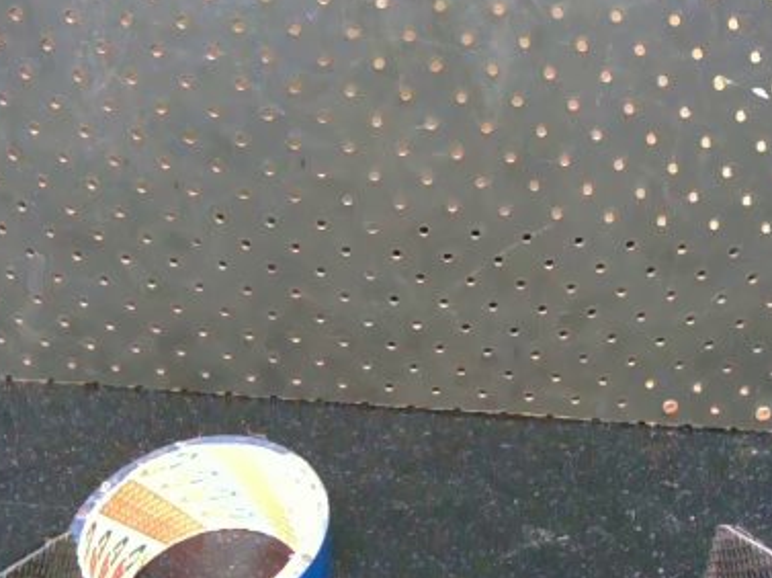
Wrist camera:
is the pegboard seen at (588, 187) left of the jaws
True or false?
false
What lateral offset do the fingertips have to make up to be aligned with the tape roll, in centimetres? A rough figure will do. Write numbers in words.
left seven centimetres
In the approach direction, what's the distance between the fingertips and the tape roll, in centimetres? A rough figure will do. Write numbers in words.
thirteen centimetres
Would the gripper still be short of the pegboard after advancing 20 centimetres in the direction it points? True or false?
true
